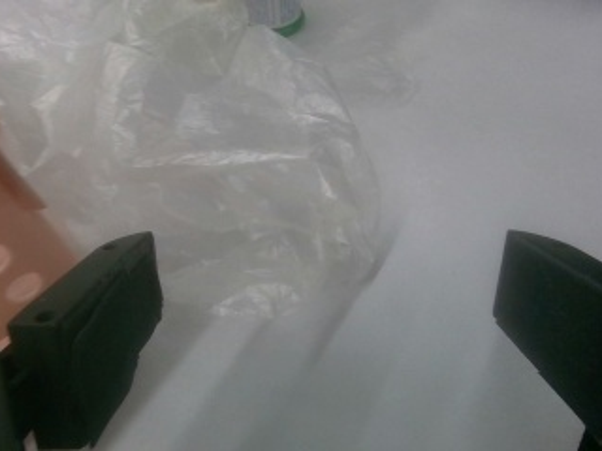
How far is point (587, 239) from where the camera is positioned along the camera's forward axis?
15.7 centimetres

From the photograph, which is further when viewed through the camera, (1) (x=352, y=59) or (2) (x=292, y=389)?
(1) (x=352, y=59)

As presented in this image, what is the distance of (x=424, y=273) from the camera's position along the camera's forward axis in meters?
0.151

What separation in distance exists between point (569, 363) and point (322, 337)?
77 millimetres

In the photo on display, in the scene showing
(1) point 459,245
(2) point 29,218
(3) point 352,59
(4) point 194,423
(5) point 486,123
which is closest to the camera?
(2) point 29,218

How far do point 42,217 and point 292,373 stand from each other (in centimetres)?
8.6

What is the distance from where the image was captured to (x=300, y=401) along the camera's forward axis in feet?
0.416

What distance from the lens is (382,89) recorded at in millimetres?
208

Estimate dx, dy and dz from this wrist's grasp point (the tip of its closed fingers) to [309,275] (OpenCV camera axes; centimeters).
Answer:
(-0.4, 1.2, 3.8)

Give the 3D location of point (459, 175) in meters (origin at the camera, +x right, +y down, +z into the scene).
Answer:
(0.068, -0.021, 0.176)

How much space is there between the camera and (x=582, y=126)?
19.0 cm

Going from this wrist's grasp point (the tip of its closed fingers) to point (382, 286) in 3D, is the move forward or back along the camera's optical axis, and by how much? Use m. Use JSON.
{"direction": "forward", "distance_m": 0.035}

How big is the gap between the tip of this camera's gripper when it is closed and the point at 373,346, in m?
0.045

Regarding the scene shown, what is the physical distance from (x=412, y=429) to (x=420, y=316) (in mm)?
36

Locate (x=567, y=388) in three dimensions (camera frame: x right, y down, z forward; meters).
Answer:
(0.048, 0.030, 0.075)

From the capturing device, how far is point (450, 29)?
23.6 cm

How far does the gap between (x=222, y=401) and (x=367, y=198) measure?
0.312 ft

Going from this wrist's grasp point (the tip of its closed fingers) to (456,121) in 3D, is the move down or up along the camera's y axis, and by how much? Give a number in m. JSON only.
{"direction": "up", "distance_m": 0.056}

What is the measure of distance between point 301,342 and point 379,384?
28 millimetres

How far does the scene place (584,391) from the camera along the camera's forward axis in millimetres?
72

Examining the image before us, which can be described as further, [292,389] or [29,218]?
[292,389]

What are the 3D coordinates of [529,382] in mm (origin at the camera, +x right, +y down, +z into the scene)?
(72, 49, 130)

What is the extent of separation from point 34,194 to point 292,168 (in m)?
0.104

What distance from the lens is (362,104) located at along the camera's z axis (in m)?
0.202

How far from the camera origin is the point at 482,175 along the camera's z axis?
176mm

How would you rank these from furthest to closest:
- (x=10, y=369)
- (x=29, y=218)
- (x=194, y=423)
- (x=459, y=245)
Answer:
(x=459, y=245) > (x=194, y=423) > (x=29, y=218) > (x=10, y=369)

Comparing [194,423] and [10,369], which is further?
[194,423]
